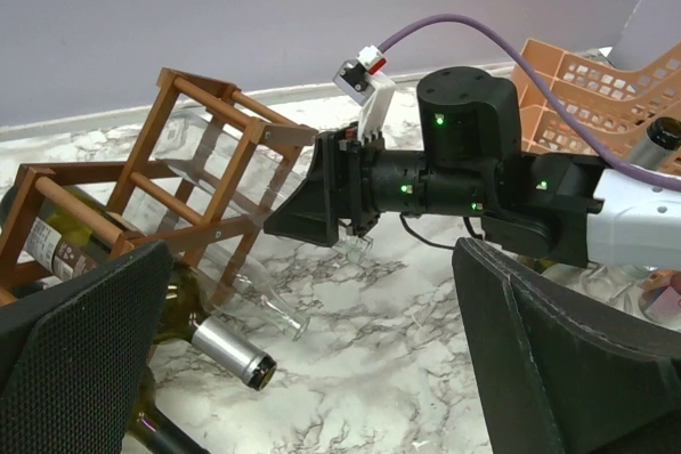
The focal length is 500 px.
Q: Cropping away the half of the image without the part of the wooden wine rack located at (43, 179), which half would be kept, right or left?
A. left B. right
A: A
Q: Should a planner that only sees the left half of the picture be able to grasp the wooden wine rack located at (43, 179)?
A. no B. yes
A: B
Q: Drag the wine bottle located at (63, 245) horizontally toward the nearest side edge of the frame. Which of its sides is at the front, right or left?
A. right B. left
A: B
